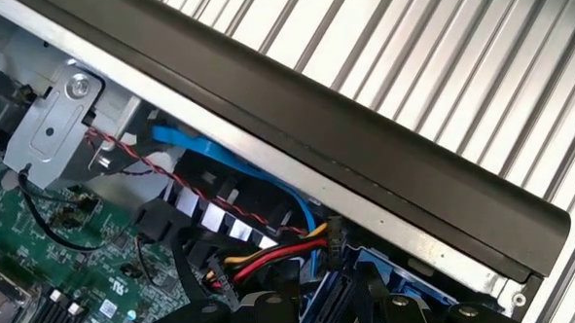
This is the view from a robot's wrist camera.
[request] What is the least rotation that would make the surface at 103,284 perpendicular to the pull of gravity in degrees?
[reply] 1
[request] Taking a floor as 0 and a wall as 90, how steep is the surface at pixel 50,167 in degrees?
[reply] 4
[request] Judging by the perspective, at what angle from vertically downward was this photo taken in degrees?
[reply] 12
